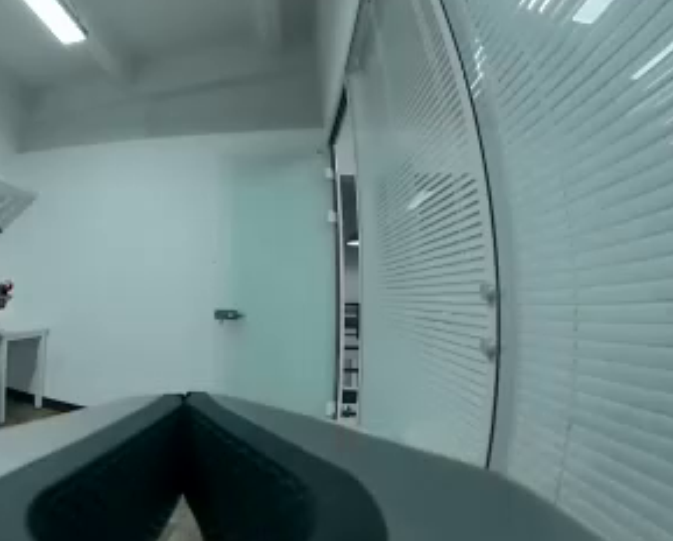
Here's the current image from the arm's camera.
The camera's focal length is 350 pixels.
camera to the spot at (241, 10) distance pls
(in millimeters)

2341 mm

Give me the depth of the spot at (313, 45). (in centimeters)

278.3 cm

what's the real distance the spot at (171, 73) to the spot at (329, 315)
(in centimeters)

250.4 cm

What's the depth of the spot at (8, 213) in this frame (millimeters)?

2315 mm

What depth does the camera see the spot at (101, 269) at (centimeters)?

242.7 cm

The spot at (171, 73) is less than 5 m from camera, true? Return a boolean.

true

